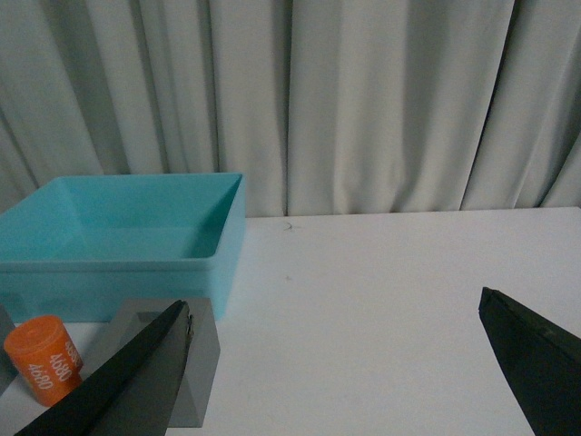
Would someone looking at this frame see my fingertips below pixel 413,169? yes
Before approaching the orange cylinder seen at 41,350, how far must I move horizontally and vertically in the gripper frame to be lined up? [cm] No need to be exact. 23 left and 19 down
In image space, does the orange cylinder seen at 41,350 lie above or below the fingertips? below
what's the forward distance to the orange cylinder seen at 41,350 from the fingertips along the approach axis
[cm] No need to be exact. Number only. 14
